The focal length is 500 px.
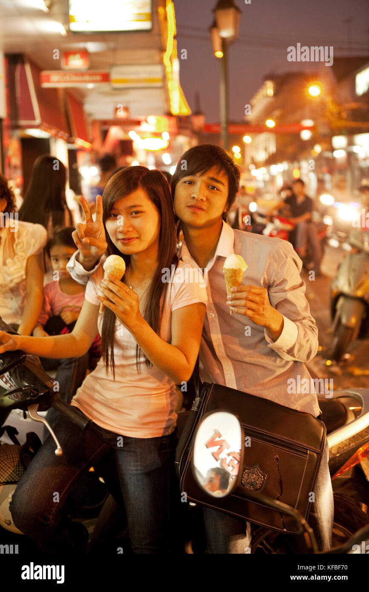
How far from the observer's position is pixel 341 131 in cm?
3222

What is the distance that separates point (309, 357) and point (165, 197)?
90cm

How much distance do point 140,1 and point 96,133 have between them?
17.8 m

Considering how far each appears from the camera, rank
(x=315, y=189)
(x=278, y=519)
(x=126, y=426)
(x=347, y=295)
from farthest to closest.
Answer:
1. (x=315, y=189)
2. (x=347, y=295)
3. (x=126, y=426)
4. (x=278, y=519)

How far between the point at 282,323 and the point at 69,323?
1619mm

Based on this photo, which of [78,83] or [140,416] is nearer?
[140,416]

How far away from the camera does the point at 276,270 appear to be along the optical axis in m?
2.09

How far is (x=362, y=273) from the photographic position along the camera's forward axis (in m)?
5.78

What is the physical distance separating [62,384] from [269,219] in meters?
6.27

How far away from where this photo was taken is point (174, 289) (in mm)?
2066

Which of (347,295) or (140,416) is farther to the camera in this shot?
(347,295)

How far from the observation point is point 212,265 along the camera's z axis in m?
2.19

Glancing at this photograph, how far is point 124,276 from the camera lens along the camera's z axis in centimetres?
228

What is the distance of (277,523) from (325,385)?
331 cm

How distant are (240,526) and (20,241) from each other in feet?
6.74

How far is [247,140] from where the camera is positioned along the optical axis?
8438mm

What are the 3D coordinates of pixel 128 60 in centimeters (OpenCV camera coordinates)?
(-154, -648, 1388)

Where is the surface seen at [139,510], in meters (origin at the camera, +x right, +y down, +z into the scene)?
(-0.19, 0.87, 2.05)

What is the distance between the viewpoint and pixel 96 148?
24.3 metres

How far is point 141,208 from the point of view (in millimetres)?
2092

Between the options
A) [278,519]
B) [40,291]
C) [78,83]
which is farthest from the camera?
[78,83]

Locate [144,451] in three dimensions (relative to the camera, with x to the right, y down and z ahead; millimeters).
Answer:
(-167, 644, 2088)
